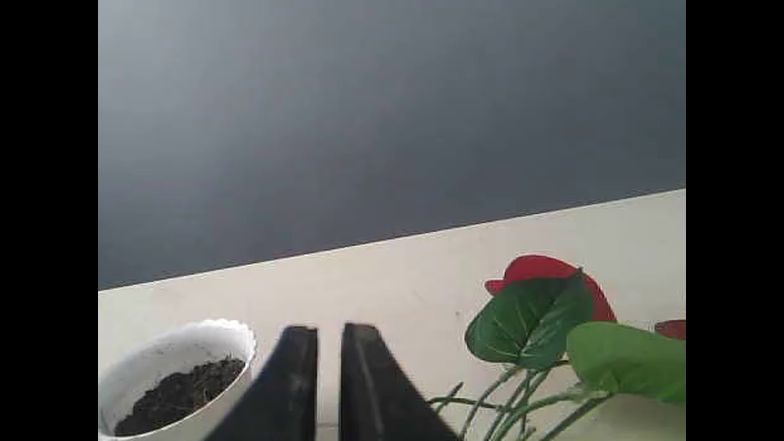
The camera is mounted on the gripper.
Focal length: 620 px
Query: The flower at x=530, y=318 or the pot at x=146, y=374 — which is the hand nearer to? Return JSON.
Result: {"answer": "flower"}
